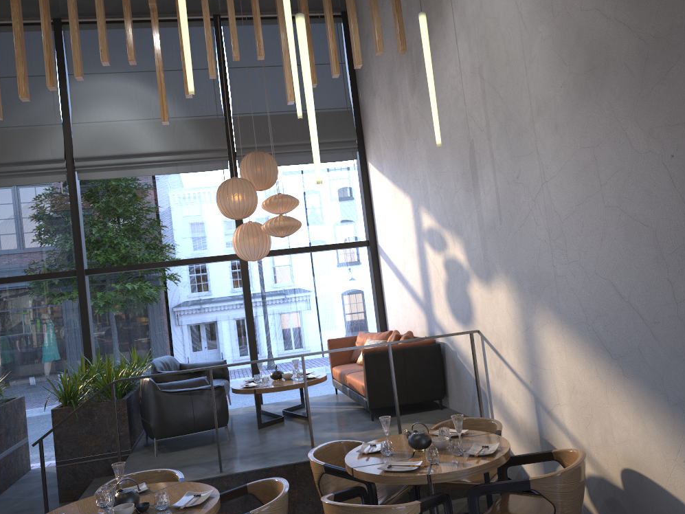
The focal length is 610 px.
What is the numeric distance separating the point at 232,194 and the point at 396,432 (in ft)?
10.1

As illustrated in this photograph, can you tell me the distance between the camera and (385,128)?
298 inches

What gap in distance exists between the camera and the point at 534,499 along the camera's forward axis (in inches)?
150

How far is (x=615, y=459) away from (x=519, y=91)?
98.8 inches

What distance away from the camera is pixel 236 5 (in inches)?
324

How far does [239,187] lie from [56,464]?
10.9 feet

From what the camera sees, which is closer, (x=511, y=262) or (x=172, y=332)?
(x=511, y=262)

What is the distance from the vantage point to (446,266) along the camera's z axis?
604cm

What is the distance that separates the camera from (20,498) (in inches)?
244

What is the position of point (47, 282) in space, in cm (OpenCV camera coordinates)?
(-383, 33, 790)

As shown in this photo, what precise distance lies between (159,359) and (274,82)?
4050 millimetres

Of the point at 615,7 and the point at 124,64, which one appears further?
the point at 124,64

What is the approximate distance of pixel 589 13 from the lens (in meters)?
3.47

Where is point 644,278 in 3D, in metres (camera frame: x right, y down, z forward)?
(1.61, 0.12, 3.25)

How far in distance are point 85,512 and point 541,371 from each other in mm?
3149

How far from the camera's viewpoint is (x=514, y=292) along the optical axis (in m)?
4.70

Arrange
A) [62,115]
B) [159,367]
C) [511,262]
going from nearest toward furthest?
[511,262]
[159,367]
[62,115]

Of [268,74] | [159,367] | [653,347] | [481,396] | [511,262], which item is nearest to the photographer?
[653,347]

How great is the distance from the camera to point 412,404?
6.84 m

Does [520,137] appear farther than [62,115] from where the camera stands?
No

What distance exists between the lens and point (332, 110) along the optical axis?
8.63 meters

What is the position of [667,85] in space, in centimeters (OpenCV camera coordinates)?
(157, -83, 295)

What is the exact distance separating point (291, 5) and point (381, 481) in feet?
22.5
